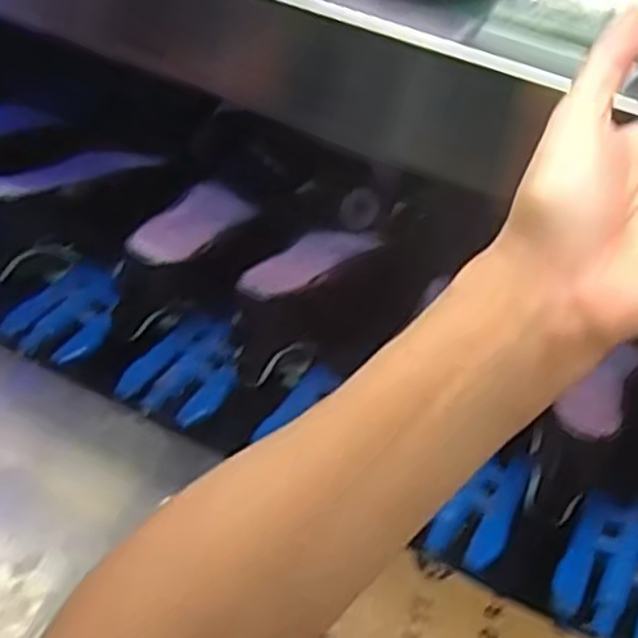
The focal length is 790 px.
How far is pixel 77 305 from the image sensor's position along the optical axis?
829mm

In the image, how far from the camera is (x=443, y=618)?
1.883ft

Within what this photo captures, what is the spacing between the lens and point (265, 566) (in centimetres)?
29.0

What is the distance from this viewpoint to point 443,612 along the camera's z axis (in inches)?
22.68

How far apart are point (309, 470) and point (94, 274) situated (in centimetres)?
62.1

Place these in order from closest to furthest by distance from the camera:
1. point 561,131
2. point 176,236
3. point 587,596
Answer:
point 561,131, point 587,596, point 176,236

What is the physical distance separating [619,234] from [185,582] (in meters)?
0.190

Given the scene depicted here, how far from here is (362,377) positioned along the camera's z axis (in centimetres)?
29.8

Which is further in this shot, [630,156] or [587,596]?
[587,596]

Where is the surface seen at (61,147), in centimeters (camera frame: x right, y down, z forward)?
(-31.5, -21.9, 103.8)

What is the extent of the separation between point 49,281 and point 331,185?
0.301 metres

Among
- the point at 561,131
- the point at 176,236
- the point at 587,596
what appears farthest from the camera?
the point at 176,236

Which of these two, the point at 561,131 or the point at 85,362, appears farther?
the point at 85,362

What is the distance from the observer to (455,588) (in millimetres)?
587

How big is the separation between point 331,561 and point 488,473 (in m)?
0.419

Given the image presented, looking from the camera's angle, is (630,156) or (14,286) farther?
(14,286)

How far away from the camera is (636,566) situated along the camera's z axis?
0.628 m

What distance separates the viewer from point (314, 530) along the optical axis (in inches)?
11.38

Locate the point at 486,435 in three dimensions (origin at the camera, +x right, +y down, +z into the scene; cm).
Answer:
(6.2, 4.1, 28.6)

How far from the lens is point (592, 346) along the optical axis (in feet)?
0.878

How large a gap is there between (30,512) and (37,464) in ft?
0.125

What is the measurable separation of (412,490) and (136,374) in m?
0.525

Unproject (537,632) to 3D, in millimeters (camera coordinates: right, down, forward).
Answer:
(155, 217, 561)
